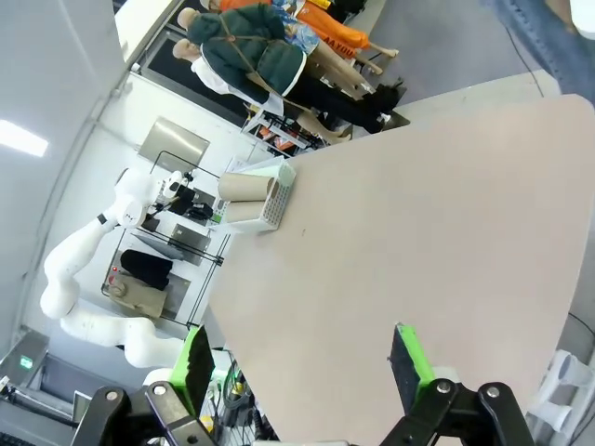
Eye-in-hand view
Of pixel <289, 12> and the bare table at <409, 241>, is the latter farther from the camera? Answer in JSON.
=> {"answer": false}
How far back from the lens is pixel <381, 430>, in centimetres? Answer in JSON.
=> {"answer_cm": 35.0}
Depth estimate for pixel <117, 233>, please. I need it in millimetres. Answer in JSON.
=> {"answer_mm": 3909}
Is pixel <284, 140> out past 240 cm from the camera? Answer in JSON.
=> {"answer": true}
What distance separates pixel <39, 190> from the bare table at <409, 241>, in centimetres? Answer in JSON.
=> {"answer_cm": 383.7}
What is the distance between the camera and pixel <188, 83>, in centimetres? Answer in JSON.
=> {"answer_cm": 419.0}
